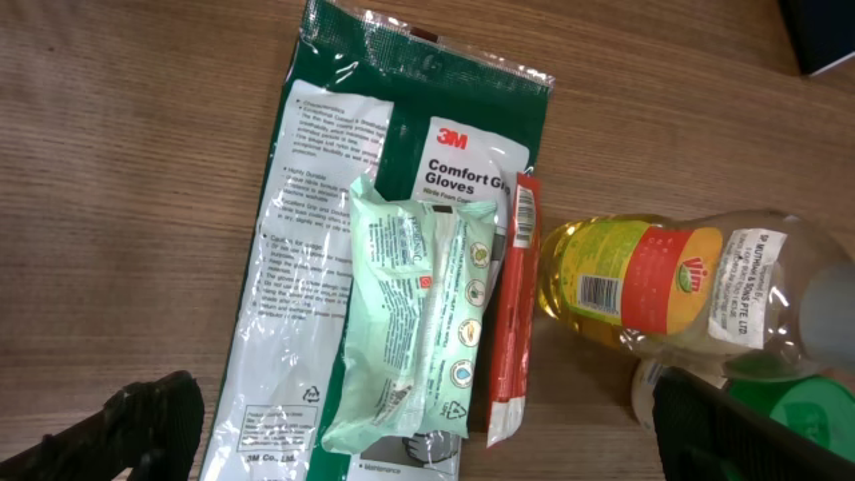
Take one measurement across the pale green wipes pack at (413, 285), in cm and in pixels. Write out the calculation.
Actual size ~ 10.8 cm
Edge pixels: (397, 434), (423, 202)
Apparent size = sqrt((423 - 397)**2 + (434 - 202)**2) = 233 px
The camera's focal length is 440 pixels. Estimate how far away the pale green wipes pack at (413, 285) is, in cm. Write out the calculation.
Depth = focal length * actual size / apparent size = 440 * 10.8 / 233 = 20.4 cm
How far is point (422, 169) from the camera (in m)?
0.222
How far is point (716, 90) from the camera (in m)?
0.284
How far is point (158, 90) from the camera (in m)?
0.207
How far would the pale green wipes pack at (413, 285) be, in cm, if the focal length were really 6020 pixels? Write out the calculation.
Depth = focal length * actual size / apparent size = 6020 * 10.8 / 233 = 279.0 cm
